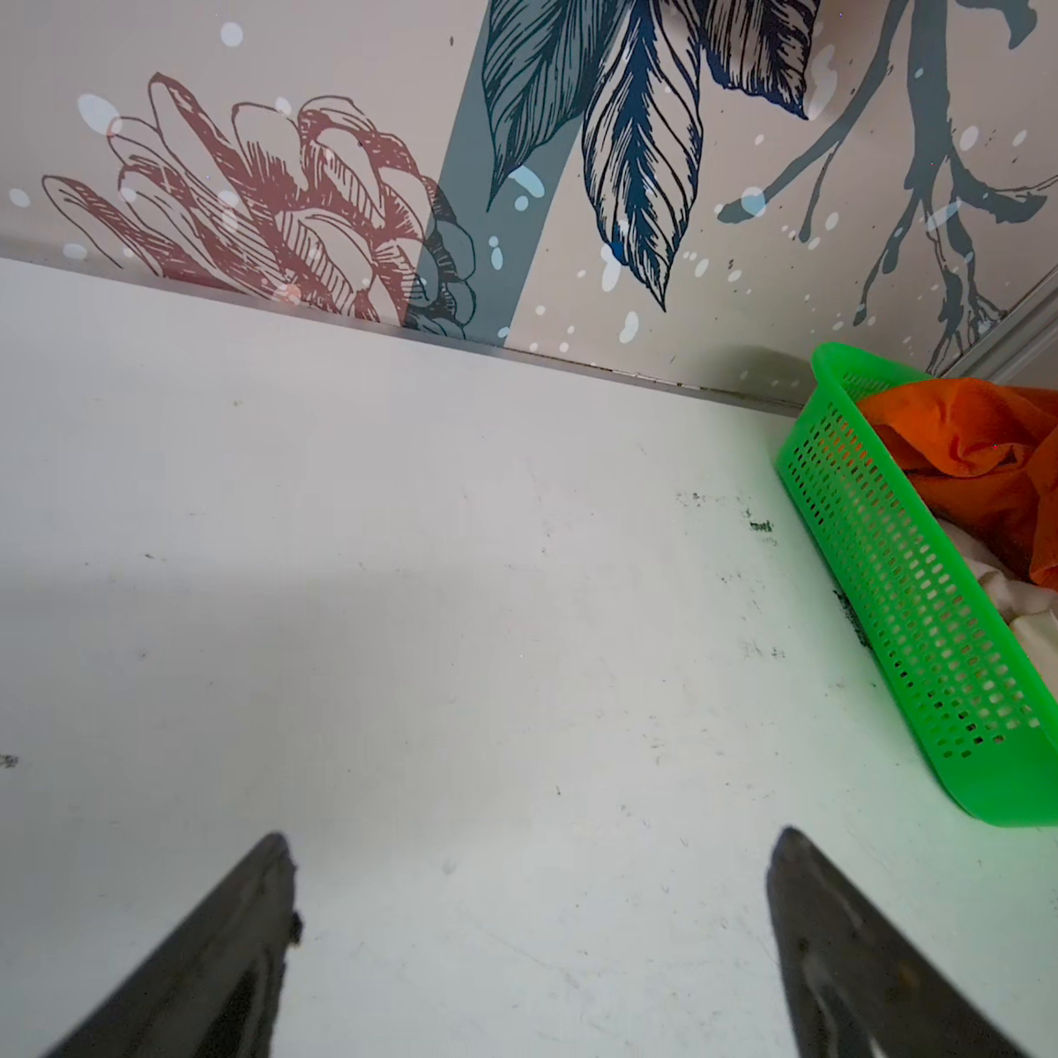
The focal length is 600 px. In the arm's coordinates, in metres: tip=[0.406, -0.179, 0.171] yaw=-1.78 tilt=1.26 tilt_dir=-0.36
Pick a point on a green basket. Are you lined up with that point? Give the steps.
Green basket: at (1017, 769)
Where the gripper would land, going straight down: (329, 1001)
Gap right in the picture ≈ 0.351 m
Gap up in the picture ≈ 0.103 m
Picture right, in the arm's axes = (cos(yaw), sin(yaw)) = (cos(-1.78), sin(-1.78)) = (-0.208, -0.978)
Picture up, in the arm's axes = (-sin(yaw), cos(yaw)) = (0.978, -0.208)
Move = gap right × picture right + gap up × picture up = 0.351 × (-0.208, -0.978) + 0.103 × (0.978, -0.208) = (0.028, -0.365) m
New position = tip + move = (0.406, -0.179) + (0.028, -0.365) = (0.434, -0.544) m
Distance to move = √(0.028² + (-0.365)²) = 0.366 m
Lined up (within 0.02 m)? 0.366 ≥ 0.02, so no
